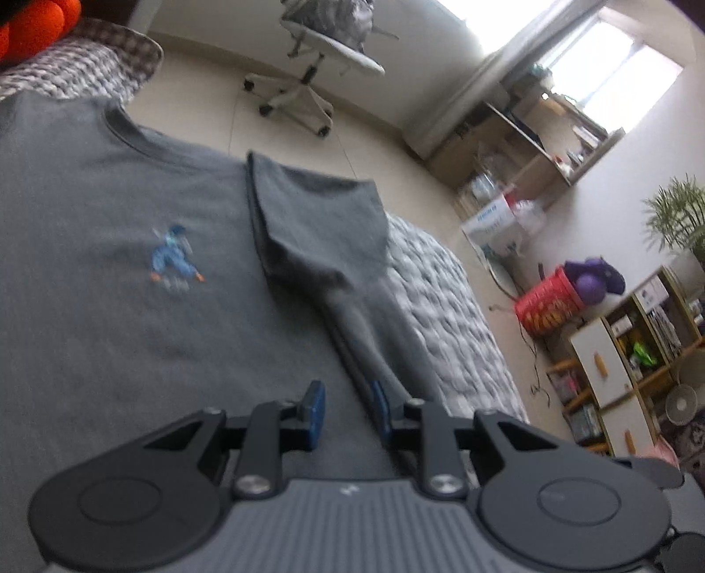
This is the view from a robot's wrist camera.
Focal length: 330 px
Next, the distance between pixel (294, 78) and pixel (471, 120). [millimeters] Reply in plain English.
The real-world distance between pixel (294, 78) and pixel (471, 120) is approximately 1324mm.

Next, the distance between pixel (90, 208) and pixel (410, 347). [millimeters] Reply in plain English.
The real-world distance between pixel (90, 208) and pixel (410, 347) is approximately 246mm.

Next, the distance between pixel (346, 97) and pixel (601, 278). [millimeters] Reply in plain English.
The real-world distance between pixel (346, 97) and pixel (601, 278) is approximately 2024mm.

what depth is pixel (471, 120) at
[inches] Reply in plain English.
In camera coordinates, pixel (471, 120) has a depth of 81.6in.

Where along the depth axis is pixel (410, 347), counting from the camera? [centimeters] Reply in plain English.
The z-distance from the camera to pixel (410, 347) is 23.9cm.

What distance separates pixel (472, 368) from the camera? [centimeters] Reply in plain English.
The depth of pixel (472, 368) is 30.8cm.

